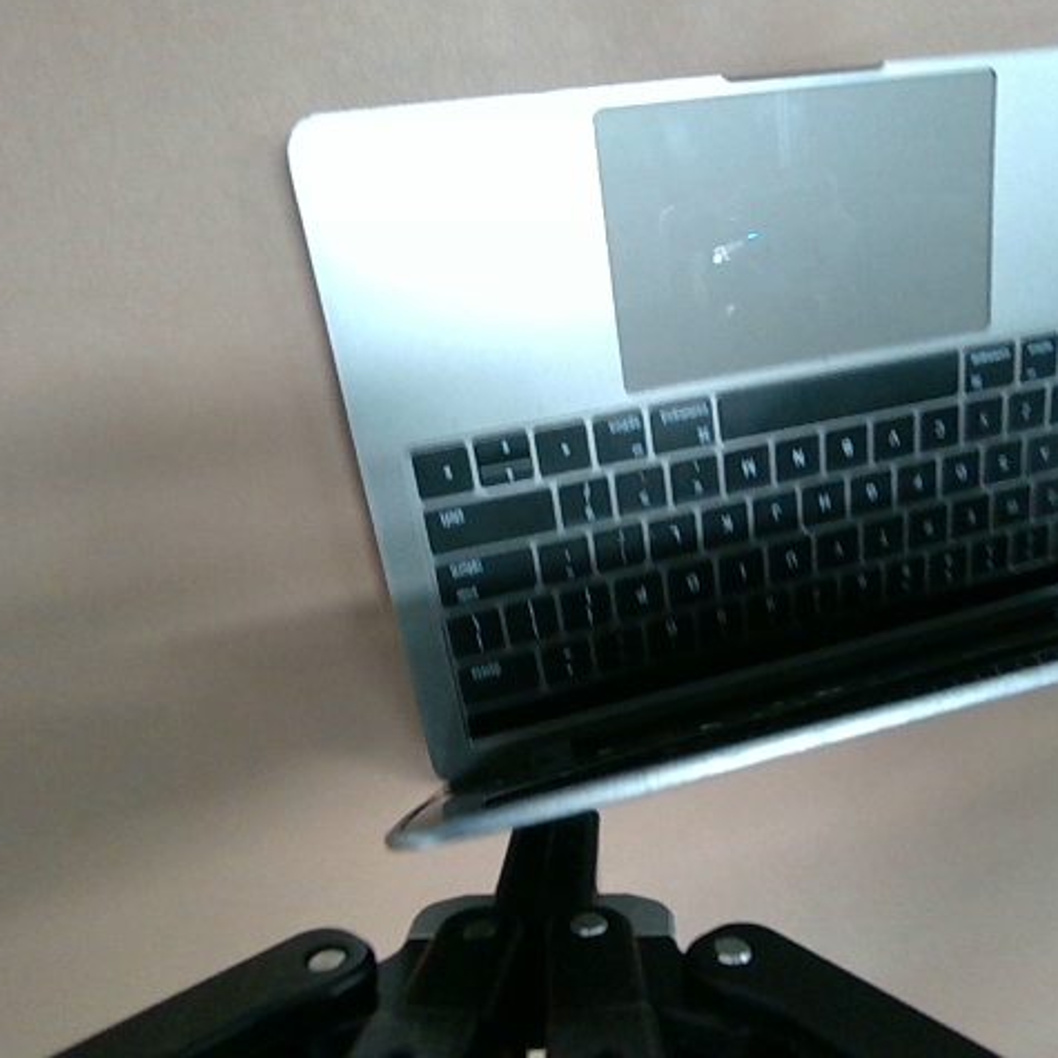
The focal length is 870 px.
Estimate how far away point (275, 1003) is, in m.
0.100
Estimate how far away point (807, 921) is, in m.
0.379
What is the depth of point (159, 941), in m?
0.295
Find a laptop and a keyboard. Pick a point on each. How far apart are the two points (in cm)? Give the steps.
Laptop: pixel (751, 384), depth ~ 28.4 cm
Keyboard: pixel (629, 551), depth ~ 29.0 cm
Gap in the image plane ~ 6.8 cm
Depth gap = 29.0 - 28.4 = 0.6 cm
Straight-line distance = sqrt(gap in the image plane**2 + depth gap**2) = sqrt(6.8**2 + 0.6**2) = 6.8 cm
